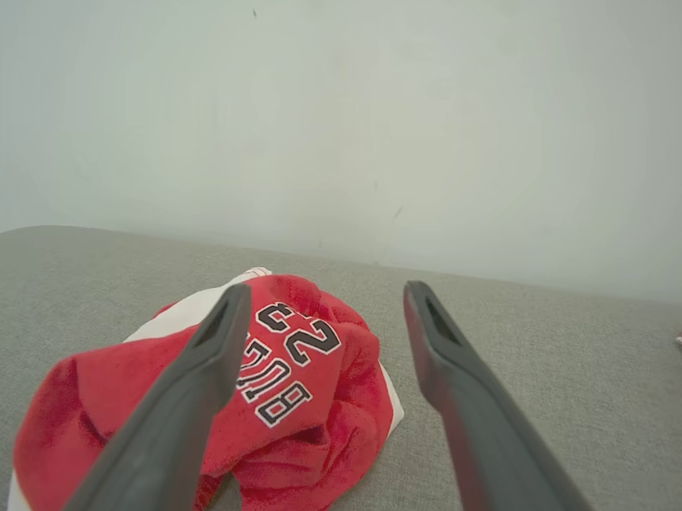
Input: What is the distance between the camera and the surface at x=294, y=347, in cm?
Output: 16.9 centimetres
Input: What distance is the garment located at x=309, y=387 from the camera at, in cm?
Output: 16.1 centimetres
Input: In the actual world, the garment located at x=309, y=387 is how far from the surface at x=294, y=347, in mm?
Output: 19 millimetres
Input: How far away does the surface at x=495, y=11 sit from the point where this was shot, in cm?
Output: 38.6 centimetres
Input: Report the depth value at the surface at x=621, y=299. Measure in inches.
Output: 14.0 inches
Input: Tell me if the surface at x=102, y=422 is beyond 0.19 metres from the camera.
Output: No
